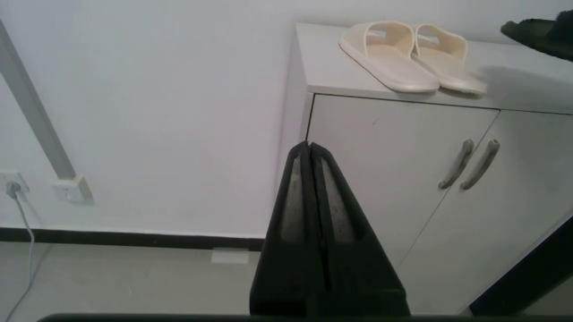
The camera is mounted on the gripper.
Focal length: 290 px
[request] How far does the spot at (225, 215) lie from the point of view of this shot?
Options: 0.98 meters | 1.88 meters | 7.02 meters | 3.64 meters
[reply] 0.98 meters
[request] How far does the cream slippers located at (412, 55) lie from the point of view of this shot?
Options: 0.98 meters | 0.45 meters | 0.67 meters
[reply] 0.45 meters
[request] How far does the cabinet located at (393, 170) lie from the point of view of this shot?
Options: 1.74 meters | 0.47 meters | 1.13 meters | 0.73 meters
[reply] 0.47 meters
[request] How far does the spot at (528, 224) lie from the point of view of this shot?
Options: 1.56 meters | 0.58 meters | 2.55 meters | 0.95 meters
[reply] 0.58 meters
